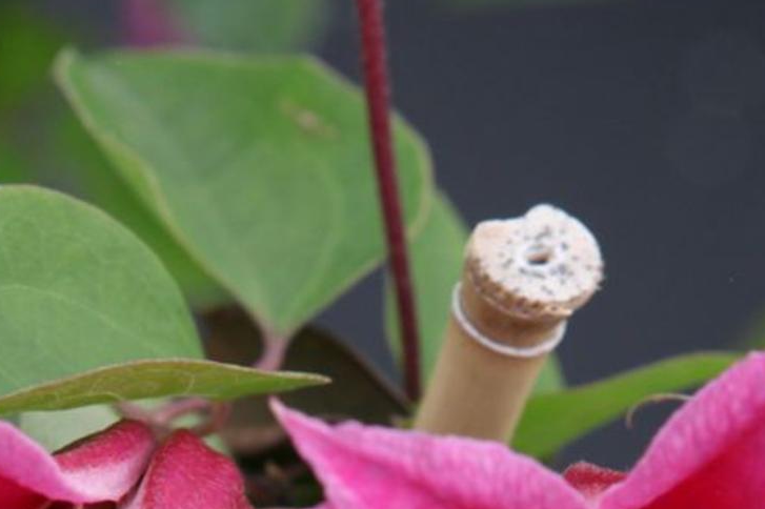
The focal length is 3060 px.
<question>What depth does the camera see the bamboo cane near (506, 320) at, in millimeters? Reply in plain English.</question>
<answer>Judging by eye, the bamboo cane near (506, 320) is 241mm from the camera.</answer>
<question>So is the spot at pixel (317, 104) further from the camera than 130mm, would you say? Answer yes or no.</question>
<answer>yes</answer>
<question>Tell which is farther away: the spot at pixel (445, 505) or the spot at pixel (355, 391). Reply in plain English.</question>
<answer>Comparing the spot at pixel (355, 391) and the spot at pixel (445, 505), the more distant object is the spot at pixel (355, 391).</answer>
